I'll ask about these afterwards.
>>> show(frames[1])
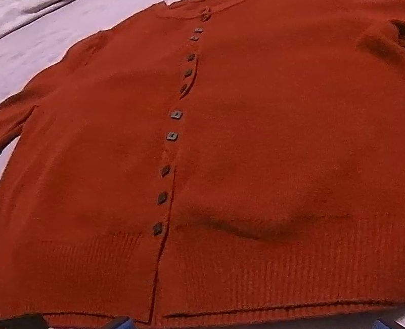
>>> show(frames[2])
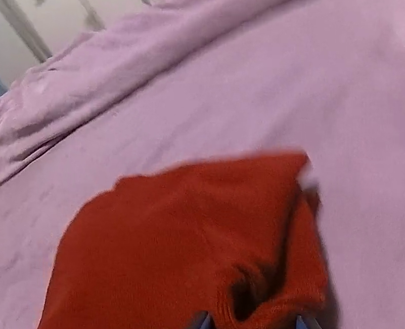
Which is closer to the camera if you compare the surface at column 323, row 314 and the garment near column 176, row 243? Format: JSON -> {"answer": "surface at column 323, row 314"}
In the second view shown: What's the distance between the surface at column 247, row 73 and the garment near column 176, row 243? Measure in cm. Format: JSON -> {"answer_cm": 36.7}
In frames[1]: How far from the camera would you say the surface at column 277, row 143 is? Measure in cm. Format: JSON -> {"answer_cm": 32.3}
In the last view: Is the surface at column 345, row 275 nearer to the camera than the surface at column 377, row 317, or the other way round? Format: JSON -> {"answer": "surface at column 377, row 317"}
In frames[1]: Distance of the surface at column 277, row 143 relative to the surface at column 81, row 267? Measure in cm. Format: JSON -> {"answer_cm": 20.7}
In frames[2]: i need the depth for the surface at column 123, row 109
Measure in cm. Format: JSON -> {"answer_cm": 75.4}
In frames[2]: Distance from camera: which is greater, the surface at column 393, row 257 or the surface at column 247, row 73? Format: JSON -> {"answer": "surface at column 247, row 73"}
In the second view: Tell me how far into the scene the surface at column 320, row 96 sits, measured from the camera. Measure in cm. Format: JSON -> {"answer_cm": 39.0}
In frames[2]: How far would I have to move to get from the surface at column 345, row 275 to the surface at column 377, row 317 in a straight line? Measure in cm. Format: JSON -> {"answer_cm": 3.7}
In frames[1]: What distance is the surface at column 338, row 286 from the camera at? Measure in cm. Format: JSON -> {"answer_cm": 22.8}
